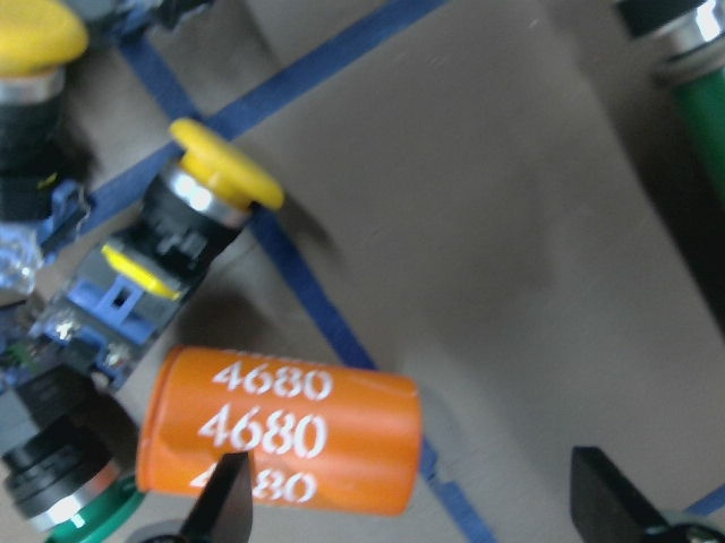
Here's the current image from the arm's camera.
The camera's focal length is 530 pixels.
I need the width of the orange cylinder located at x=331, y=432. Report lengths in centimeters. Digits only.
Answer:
4.2
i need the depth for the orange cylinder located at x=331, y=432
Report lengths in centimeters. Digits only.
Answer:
15.5
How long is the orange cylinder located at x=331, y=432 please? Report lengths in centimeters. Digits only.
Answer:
8.1
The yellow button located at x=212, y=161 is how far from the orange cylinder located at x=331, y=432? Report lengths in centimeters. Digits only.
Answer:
8.5
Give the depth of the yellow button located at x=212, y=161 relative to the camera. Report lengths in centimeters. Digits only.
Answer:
14.3
